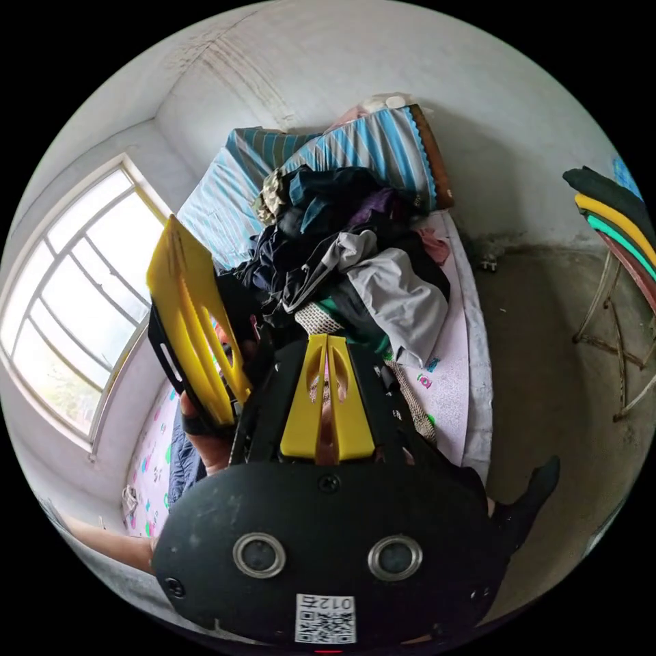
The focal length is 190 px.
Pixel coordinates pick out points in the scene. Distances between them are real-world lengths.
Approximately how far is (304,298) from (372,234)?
1.151 feet

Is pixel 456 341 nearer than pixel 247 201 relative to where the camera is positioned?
Yes

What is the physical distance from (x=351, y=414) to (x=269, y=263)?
1.09 m

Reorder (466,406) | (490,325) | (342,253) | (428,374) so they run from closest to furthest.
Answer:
1. (466,406)
2. (428,374)
3. (342,253)
4. (490,325)

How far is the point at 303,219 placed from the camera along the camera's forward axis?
92.8 centimetres

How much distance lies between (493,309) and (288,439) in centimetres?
190.4

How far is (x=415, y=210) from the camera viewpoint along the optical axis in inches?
39.05

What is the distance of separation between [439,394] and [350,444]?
1.657ft

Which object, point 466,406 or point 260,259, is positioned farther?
point 260,259

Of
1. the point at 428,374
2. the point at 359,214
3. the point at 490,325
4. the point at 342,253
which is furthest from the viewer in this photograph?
the point at 490,325

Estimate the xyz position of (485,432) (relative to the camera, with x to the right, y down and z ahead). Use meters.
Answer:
(0.381, 0.238, 0.333)

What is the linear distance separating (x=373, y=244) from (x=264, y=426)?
0.74 m

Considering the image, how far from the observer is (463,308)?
1.836ft

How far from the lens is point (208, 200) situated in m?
1.38

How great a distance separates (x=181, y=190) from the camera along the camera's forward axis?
5.677 feet

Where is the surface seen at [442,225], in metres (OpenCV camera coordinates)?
(0.664, -0.632, 0.897)

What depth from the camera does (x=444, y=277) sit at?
635mm

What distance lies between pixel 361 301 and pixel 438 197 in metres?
1.08

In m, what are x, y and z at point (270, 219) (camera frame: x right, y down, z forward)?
(-0.445, -0.880, 1.273)

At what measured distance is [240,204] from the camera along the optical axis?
1327 millimetres

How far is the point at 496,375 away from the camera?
3.313 ft

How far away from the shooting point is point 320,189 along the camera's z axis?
0.89 metres

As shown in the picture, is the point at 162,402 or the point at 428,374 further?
the point at 162,402
